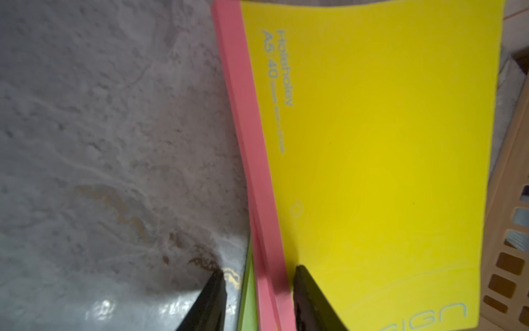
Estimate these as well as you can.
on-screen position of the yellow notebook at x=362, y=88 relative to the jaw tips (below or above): Above.
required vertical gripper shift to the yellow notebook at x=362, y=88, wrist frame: 80 millimeters up.
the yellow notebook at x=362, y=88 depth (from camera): 92 millimeters.
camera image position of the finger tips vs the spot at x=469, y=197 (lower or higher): Lower.
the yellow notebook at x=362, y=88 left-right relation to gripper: Right.
